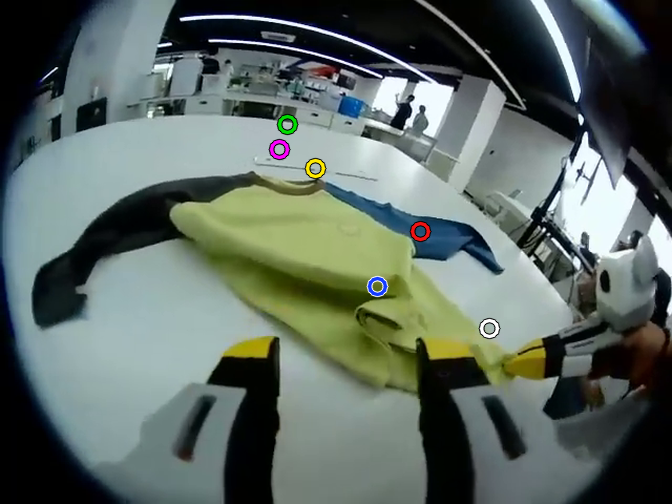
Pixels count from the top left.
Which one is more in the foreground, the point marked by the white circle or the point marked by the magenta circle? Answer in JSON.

{"answer": "point marked by the white circle"}

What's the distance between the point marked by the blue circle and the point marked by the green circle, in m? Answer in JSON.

{"answer_m": 0.884}

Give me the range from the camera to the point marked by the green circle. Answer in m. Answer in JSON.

{"answer_m": 0.813}

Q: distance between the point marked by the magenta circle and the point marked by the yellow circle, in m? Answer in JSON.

{"answer_m": 0.134}

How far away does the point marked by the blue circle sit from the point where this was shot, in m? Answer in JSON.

{"answer_m": 0.177}

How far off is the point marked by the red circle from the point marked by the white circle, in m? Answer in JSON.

{"answer_m": 0.203}

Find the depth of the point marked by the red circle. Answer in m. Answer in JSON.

{"answer_m": 0.374}

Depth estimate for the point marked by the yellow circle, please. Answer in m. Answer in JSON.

{"answer_m": 0.465}

